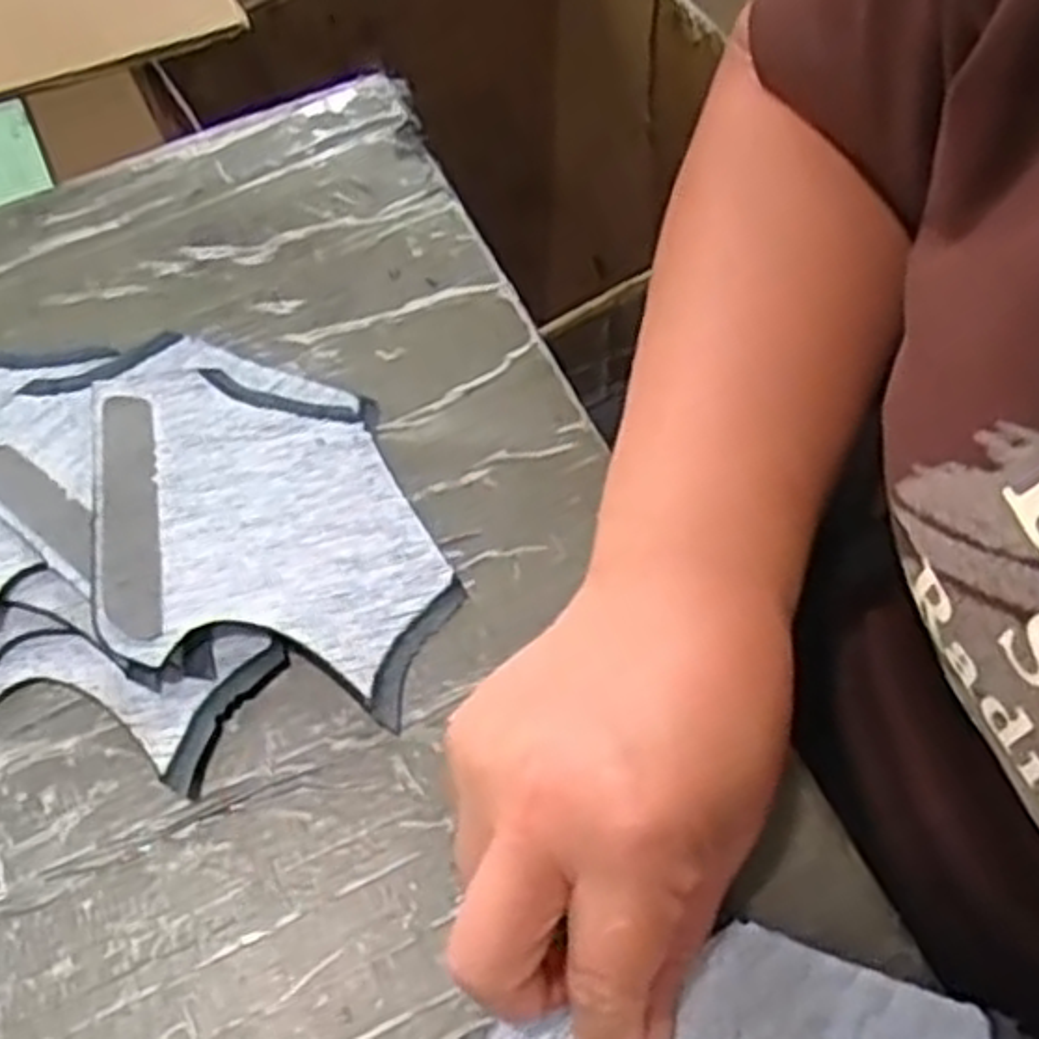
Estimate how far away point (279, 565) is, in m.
0.359
